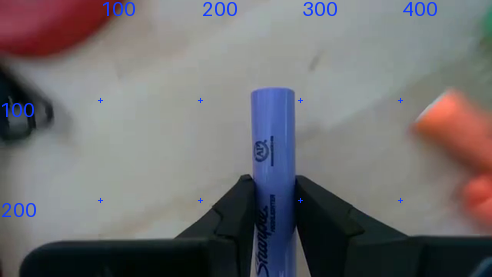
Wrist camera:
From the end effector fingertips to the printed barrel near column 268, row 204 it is 0.019 metres.
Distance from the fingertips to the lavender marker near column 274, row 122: 0.031 metres.
